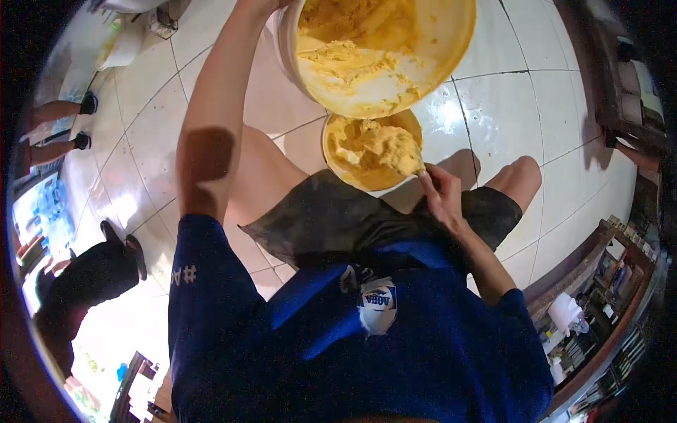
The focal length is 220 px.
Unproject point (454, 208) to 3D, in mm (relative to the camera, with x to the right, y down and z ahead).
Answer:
(198, 0, 359)

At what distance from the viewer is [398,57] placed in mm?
366

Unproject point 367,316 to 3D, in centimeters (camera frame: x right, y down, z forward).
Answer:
(2.5, 12.1, 21.9)

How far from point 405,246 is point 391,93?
0.960 ft

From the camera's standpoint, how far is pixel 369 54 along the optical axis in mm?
400

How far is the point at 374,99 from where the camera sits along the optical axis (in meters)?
0.360

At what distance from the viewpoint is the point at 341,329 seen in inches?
7.94

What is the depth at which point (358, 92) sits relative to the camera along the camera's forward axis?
36.4 cm

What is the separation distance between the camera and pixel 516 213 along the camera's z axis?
16.16 inches

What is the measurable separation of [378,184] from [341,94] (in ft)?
0.823

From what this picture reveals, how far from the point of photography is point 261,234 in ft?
1.043

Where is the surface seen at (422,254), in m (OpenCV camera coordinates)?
(0.148, 0.088, 0.389)

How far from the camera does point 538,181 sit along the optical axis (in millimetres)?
399

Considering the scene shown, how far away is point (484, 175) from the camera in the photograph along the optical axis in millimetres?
647

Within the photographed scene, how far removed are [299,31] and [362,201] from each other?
414 millimetres
